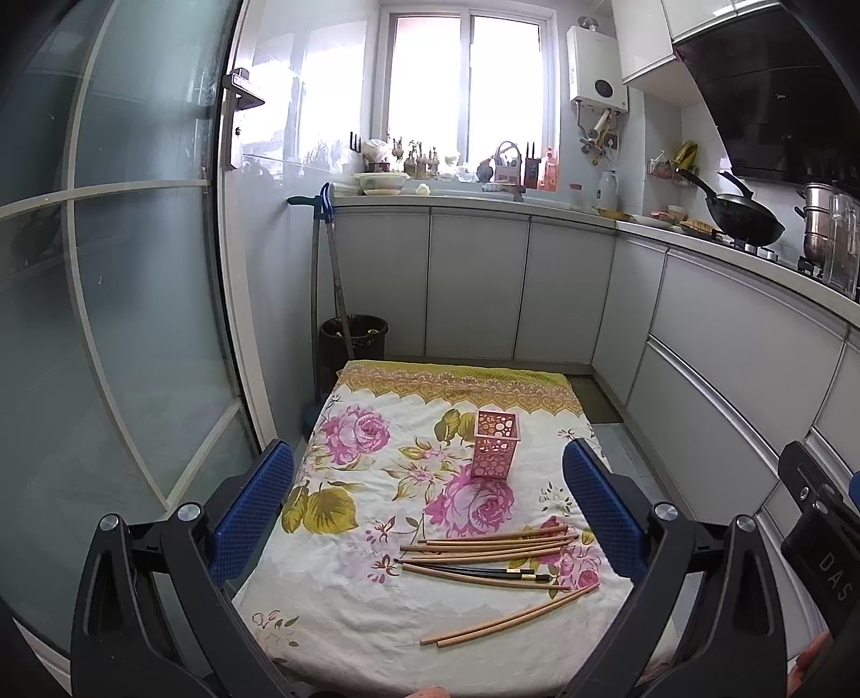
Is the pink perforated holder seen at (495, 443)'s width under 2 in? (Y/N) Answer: N.
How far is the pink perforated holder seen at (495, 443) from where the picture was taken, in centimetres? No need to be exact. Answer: The distance between the lens and the pink perforated holder seen at (495, 443) is 53 cm.
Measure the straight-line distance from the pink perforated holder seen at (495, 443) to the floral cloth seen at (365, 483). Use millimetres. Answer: The actual distance between the pink perforated holder seen at (495, 443) and the floral cloth seen at (365, 483) is close to 235 mm.
